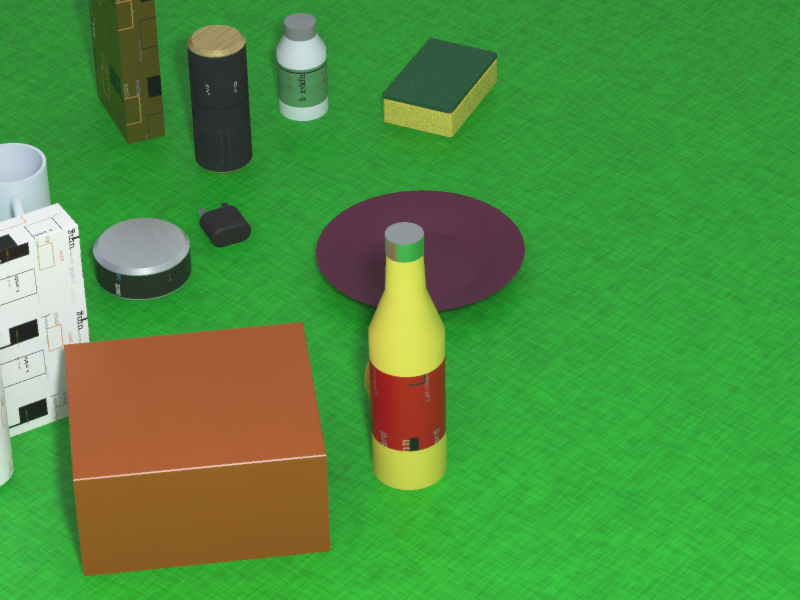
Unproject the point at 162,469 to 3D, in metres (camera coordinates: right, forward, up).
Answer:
(-0.181, 2.270, -0.129)

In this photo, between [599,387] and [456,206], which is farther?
[456,206]

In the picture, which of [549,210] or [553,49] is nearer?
[549,210]

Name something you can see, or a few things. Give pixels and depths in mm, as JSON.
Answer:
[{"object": "sponge", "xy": [440, 87], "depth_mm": 2818}, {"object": "plate", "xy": [454, 246], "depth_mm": 2660}]

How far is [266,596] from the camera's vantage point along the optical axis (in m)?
2.298

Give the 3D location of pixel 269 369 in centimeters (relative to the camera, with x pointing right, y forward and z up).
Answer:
(-10.4, 236.8, -5.5)

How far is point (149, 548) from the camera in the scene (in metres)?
2.312

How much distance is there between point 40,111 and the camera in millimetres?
2861

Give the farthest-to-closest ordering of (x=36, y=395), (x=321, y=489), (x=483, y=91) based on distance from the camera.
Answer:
(x=483, y=91) > (x=36, y=395) > (x=321, y=489)

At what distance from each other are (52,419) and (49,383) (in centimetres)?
3.7

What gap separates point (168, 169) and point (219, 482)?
564 mm

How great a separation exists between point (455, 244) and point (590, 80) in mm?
307

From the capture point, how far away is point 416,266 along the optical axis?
2288mm

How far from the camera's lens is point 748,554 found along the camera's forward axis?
2.326m

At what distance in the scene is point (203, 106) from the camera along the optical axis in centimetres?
272.4

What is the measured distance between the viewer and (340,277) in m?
2.607

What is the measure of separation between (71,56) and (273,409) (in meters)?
0.730

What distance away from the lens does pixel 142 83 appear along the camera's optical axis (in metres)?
2.779
